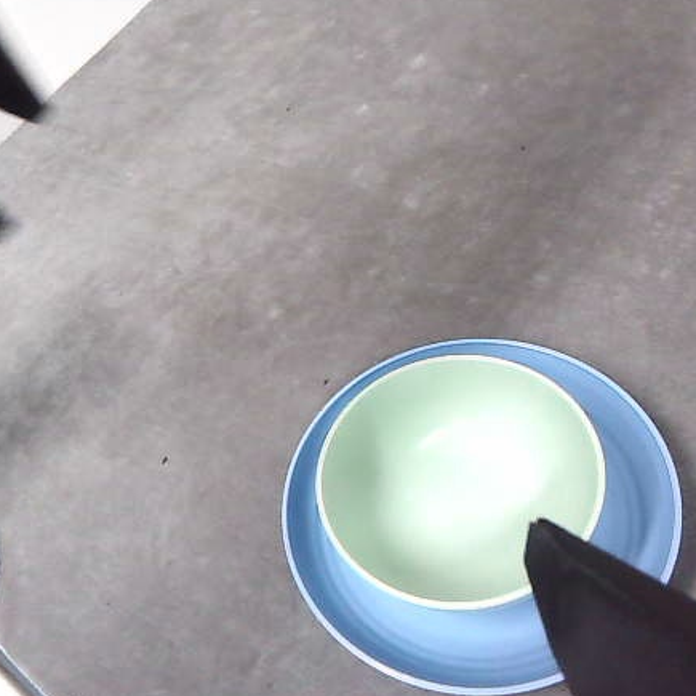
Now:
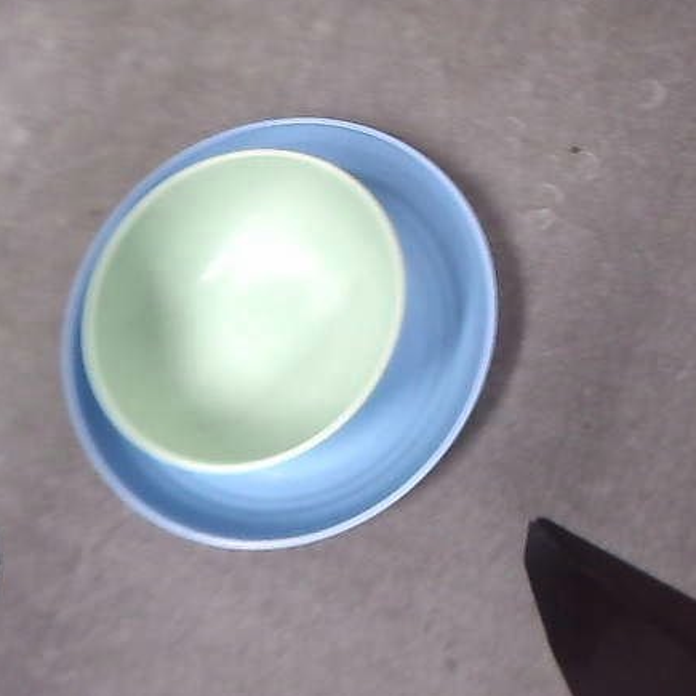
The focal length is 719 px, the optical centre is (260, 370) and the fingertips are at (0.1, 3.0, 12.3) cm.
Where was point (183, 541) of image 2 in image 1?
[355, 671]
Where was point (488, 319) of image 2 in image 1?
[672, 541]
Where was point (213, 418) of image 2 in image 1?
[400, 565]
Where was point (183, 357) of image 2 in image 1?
[382, 508]
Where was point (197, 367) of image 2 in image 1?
[391, 521]
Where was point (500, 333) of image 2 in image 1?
[681, 556]
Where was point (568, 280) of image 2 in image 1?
out of view
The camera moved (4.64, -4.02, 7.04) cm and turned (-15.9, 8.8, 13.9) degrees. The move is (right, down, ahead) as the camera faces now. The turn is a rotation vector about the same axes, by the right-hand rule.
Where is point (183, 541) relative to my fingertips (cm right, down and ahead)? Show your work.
Match in image 1: (355, 671)
Lens distortion: small
Without the rotation = (355, 671) rotated by (15.9, -8.8, -13.9) degrees = (283, 439)
Shift in y = 439 - 541 = -102 px
Pixels from centre = 439 - 370 = 69 px
Depth = (focal length · move down - pixels from centre · move ahead) / shift = (719 · (-4.02) - 69 · 7.04) / (-102) = (-2890.38 - 485.76) / (-102) = -3376.14 / (-102) = 33.1 cm
Right of the camera = (x - centre x) · depth / focal length = (183 - 260) · 33.1 / 719 = -3.5 cm
Down from the camera = (y - centre y) · depth / focal length = (541 - 370) · 33.1 / 719 = 7.9 cm
Offset = (right, down, depth) - fingertips = (-3.5, 7.9, 33.1) - (0.1, 3.0, 12.3) = (-3.6, 4.9, 20.8) cm
Would closing now pinch that exact spot? no
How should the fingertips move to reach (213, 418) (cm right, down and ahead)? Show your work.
Match in image 1: (400, 565)
Lens distortion: small
Without the rotation = (400, 565) rotated by (15.9, -8.8, -13.9) degrees = (303, 337)
Shift in x = 303 - 213 = 90 px
Pixels from centre = 303 - 260 = 43 px
Depth = (focal length · move right - pixels from centre · move ahead) / shift = (719 · 4.64 - 43 · 7.04) / 90 = (3336.16 - 302.72) / 90 = 3033.44 / 90 = 33.7 cm
Right of the camera = (x - centre x) · depth / focal length = (213 - 260) · 33.7 / 719 = -2.2 cm
Down from the camera = (y - centre y) · depth / focal length = (418 - 370) · 33.7 / 719 = 2.2 cm
Offset = (right, down, depth) - fingertips = (-2.2, 2.2, 33.7) - (0.1, 3.0, 12.3) = (-2.3, -0.8, 21.4) cm
Would closing now pinch that exact spot? no
